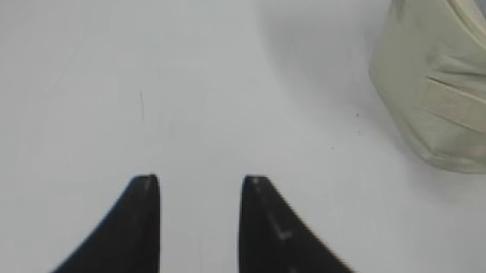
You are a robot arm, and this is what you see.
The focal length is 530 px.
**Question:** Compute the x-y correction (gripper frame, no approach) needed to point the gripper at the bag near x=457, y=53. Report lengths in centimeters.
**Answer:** 18.2 cm to the right and 4.7 cm down.

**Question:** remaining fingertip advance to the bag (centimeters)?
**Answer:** Approx. 25.0 cm.

